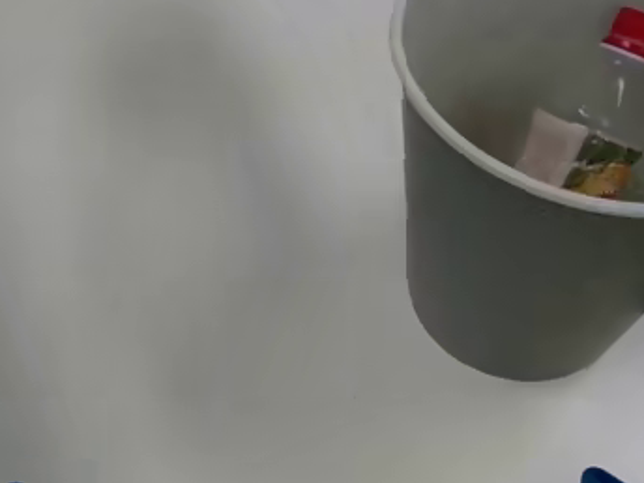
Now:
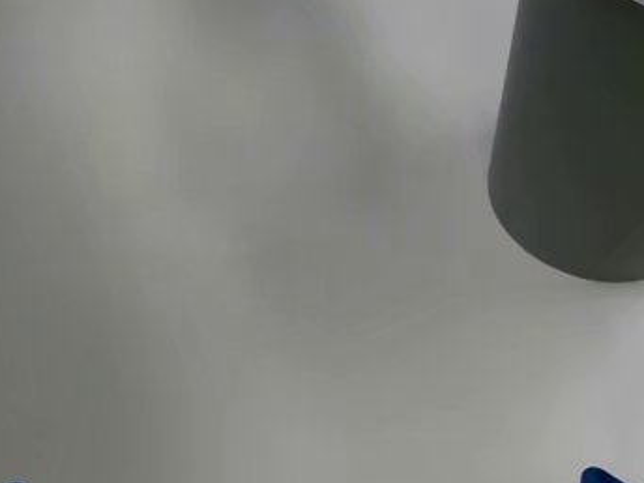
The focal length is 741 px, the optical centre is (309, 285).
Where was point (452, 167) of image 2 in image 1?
[374, 265]
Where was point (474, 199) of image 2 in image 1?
[396, 299]
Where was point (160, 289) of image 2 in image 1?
[82, 423]
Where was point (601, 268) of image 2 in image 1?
[522, 372]
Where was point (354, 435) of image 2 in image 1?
out of view
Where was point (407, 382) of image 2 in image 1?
out of view
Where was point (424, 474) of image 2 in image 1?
out of view
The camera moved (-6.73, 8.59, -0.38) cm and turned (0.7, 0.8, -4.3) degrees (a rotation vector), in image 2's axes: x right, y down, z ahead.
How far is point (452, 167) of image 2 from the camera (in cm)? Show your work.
In image 1: (374, 265)
Lens distortion: small
Without the rotation = (374, 265) rotated by (-0.7, -0.8, 4.3) degrees = (365, 279)
Shift in y = 279 − 167 = 112 px
Pixels from centre = 279 − 285 = -6 px
Depth = (focal length × move down − pixels from centre × move ahead) / shift = (741 × 8.59 − (-6) × (-0.38)) / 112 = (6365.19 − 2.28) / 112 = 6362.91 / 112 = 56.8 cm
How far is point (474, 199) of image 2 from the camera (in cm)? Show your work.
In image 1: (396, 299)
Lens distortion: small
Without the rotation = (396, 299) rotated by (-0.7, -0.8, 4.3) degrees = (384, 314)
Shift in y = 314 − 199 = 115 px
Pixels from centre = 314 − 285 = 29 px
Depth = (focal length × move down − pixels from centre × move ahead) / shift = (741 × 8.59 − 29 × (-0.38)) / 115 = (6365.19 − (-11.02)) / 115 = 6376.21 / 115 = 55.4 cm
